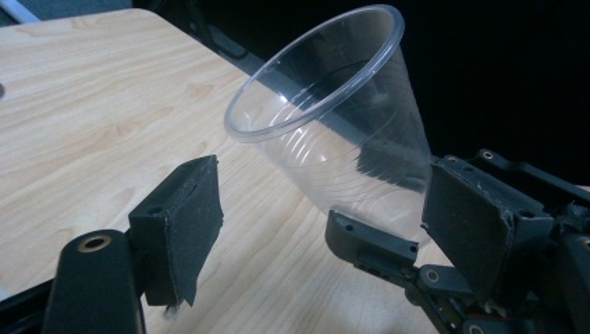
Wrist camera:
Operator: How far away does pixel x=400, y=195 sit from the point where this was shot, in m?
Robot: About 0.122 m.
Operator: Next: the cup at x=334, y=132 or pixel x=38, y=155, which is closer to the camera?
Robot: The cup at x=334, y=132.
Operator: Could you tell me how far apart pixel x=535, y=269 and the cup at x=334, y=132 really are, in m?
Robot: About 0.061 m.
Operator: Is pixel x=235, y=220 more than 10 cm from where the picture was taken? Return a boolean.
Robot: True
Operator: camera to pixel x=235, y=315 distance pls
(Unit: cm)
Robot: About 20.7 cm.
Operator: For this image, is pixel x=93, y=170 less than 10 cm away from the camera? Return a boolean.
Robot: False
